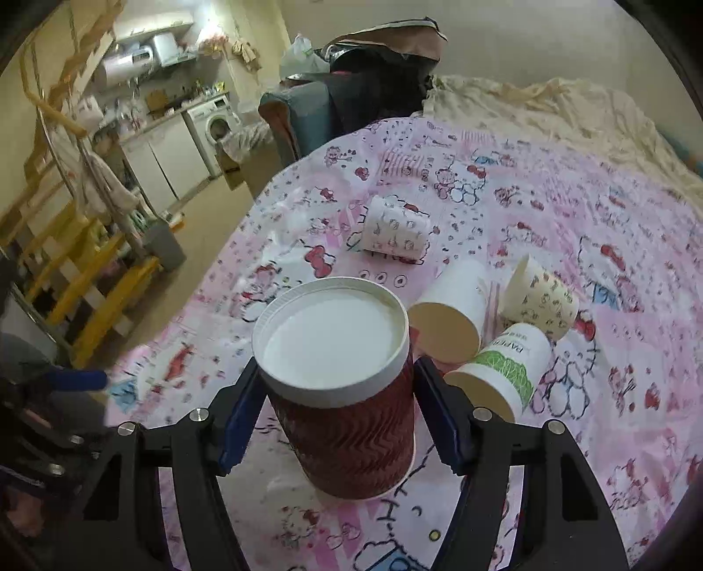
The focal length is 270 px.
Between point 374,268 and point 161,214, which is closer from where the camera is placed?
point 374,268

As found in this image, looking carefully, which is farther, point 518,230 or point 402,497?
point 518,230

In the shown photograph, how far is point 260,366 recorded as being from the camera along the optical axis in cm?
8.6

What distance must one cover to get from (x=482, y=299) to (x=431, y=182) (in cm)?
30.0

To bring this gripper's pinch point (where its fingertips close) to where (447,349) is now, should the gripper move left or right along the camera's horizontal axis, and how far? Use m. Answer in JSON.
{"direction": "right", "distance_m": 0.087}

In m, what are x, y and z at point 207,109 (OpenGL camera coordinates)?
(-1.300, 1.778, -1.952)

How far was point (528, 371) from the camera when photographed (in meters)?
0.151

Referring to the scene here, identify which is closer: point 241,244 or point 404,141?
point 241,244

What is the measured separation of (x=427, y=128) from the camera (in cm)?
58.0

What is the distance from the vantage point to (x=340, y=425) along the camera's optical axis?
8.7 cm

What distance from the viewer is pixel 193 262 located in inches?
53.68

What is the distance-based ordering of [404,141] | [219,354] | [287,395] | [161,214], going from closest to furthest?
[287,395] < [219,354] < [404,141] < [161,214]

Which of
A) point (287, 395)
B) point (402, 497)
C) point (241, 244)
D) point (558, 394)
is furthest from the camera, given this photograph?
point (241, 244)

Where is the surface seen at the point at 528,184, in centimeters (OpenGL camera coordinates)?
(34.7, 19.9, -38.5)

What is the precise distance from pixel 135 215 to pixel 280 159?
1863 millimetres

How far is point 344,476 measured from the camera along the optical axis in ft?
0.347

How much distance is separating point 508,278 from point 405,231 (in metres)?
0.136

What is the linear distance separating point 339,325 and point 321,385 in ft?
0.083

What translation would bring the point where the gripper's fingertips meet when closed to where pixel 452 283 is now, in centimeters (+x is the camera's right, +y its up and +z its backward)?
(9.1, 4.3, -8.0)

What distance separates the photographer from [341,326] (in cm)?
9.7

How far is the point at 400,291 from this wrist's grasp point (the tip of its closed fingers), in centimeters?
17.5

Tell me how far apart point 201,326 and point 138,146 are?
227.4cm

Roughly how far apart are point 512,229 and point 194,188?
8.640 ft

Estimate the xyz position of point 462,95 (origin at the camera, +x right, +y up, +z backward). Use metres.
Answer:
(0.557, 0.899, -0.907)

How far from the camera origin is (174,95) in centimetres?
188.3

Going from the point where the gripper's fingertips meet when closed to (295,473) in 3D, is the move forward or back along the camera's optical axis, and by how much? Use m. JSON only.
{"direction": "forward", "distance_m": 0.045}

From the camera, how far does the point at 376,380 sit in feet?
0.270
